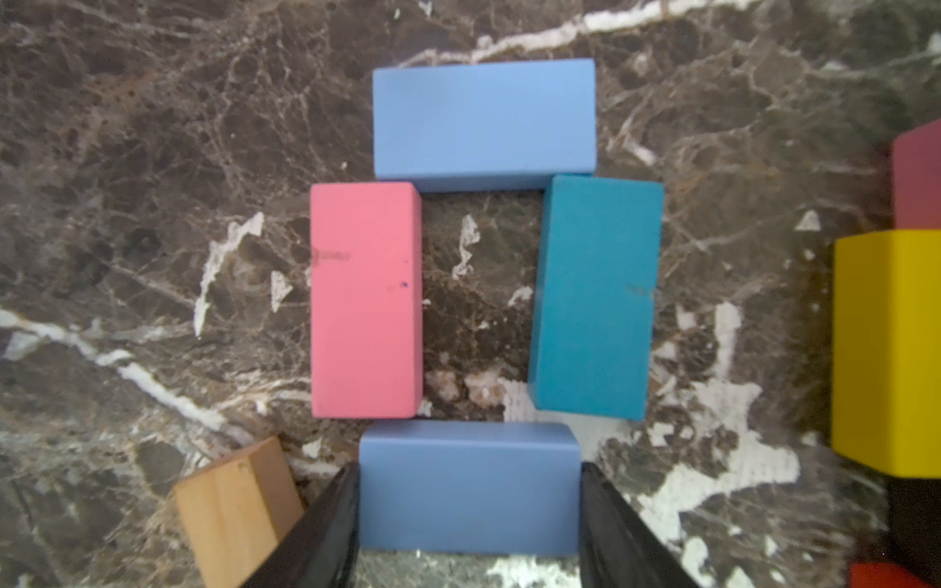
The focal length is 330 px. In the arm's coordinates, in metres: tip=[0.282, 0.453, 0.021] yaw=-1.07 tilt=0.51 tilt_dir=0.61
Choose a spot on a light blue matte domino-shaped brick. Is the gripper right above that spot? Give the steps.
Light blue matte domino-shaped brick: at (469, 486)
Going straight down, the gripper lands at: (468, 483)
Offset right in the picture ≈ 0.000 m
Offset up in the picture ≈ 0.002 m
Picture right, in the arm's axes = (cos(yaw), sin(yaw)) = (cos(-1.07), sin(-1.07)) = (0.480, -0.877)
Picture up, in the arm's axes = (-sin(yaw), cos(yaw)) = (0.877, 0.480)
Move = offset right × picture right + offset up × picture up = 0.000 × (0.480, -0.877) + 0.002 × (0.877, 0.480) = (0.002, 0.001) m
Target = tip + move = (0.282, 0.453) + (0.002, 0.001) = (0.284, 0.454) m
Length of the move = √(0.002² + 0.001²) = 0.002 m
Lined up (within 0.02 m)? 0.002 < 0.02, so yes
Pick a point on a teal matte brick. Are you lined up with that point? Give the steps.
Teal matte brick: at (595, 298)
Going straight down, the gripper lands at: (468, 483)
Offset right in the picture ≈ 0.033 m
Offset up in the picture ≈ 0.050 m
Picture right, in the arm's axes = (cos(yaw), sin(yaw)) = (cos(-1.07), sin(-1.07)) = (0.480, -0.877)
Picture up, in the arm's axes = (-sin(yaw), cos(yaw)) = (0.877, 0.480)
Move = offset right × picture right + offset up × picture up = 0.033 × (0.480, -0.877) + 0.050 × (0.877, 0.480) = (0.060, -0.005) m
Target = tip + move = (0.282, 0.453) + (0.060, -0.005) = (0.342, 0.448) m
Length of the move = √(0.060² + (-0.005)²) = 0.060 m
Lined up (within 0.02 m)? 0.060 ≥ 0.02, so no
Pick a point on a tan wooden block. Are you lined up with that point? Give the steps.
Tan wooden block: at (234, 503)
Going straight down, the gripper lands at: (468, 483)
Offset right in the picture ≈ -0.066 m
Offset up in the picture ≈ -0.005 m
Picture right, in the arm's axes = (cos(yaw), sin(yaw)) = (cos(-1.07), sin(-1.07)) = (0.480, -0.877)
Picture up, in the arm's axes = (-sin(yaw), cos(yaw)) = (0.877, 0.480)
Move = offset right × picture right + offset up × picture up = -0.066 × (0.480, -0.877) + (-0.005) × (0.877, 0.480) = (-0.036, 0.055) m
Target = tip + move = (0.282, 0.453) + (-0.036, 0.055) = (0.246, 0.508) m
Length of the move = √((-0.036)² + 0.055²) = 0.066 m
Lined up (within 0.02 m)? 0.066 ≥ 0.02, so no
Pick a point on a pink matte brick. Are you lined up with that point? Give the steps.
Pink matte brick: at (364, 300)
Going straight down, the gripper lands at: (468, 483)
Offset right in the picture ≈ -0.029 m
Offset up in the picture ≈ 0.049 m
Picture right, in the arm's axes = (cos(yaw), sin(yaw)) = (cos(-1.07), sin(-1.07)) = (0.480, -0.877)
Picture up, in the arm's axes = (-sin(yaw), cos(yaw)) = (0.877, 0.480)
Move = offset right × picture right + offset up × picture up = -0.029 × (0.480, -0.877) + 0.049 × (0.877, 0.480) = (0.029, 0.049) m
Target = tip + move = (0.282, 0.453) + (0.029, 0.049) = (0.311, 0.502) m
Length of the move = √(0.029² + 0.049²) = 0.057 m
Lined up (within 0.02 m)? 0.057 ≥ 0.02, so no
